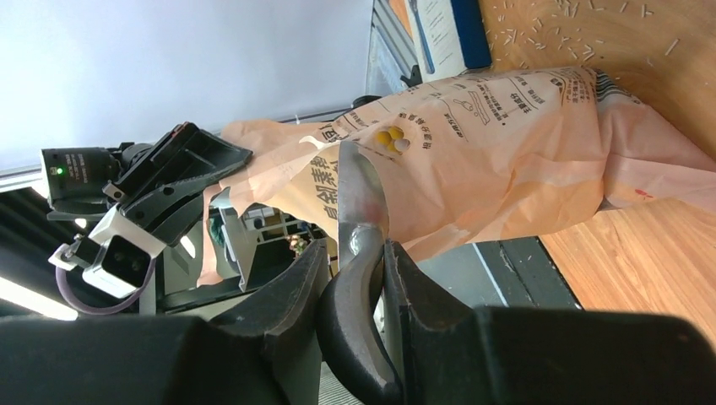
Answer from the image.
Has the surface at (90, 132) got more than 1100 mm of space between it and the camera? Reply YES or NO.
=> NO.
Along the viewing direction, how far away is the surface at (599, 146) in mm?
=> 220
Which one's further back, the surface at (490, 22) or the surface at (230, 234)?
=> surface at (230, 234)
